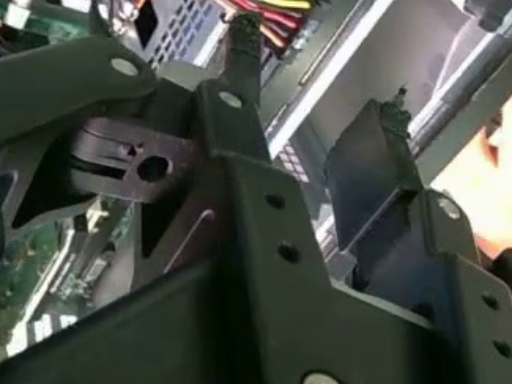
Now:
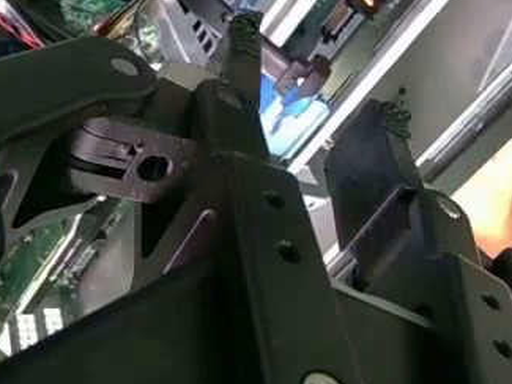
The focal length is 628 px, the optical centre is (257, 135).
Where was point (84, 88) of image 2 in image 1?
on the gripper
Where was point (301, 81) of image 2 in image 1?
hidden
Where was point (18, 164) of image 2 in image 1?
on the gripper
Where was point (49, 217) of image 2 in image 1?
on the gripper
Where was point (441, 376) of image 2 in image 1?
on the gripper
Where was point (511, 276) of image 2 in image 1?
on the gripper
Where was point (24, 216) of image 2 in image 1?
on the gripper
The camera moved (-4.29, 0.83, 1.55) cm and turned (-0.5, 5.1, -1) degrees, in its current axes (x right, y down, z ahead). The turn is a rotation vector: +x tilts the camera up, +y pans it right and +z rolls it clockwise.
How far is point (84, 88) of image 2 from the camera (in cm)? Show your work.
In image 1: it moves with the camera, so can't triangulate
Estimated depth ~ 9.6 cm
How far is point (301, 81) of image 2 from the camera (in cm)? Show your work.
In image 1: hidden, so can't triangulate
Estimated depth ~ 19.9 cm
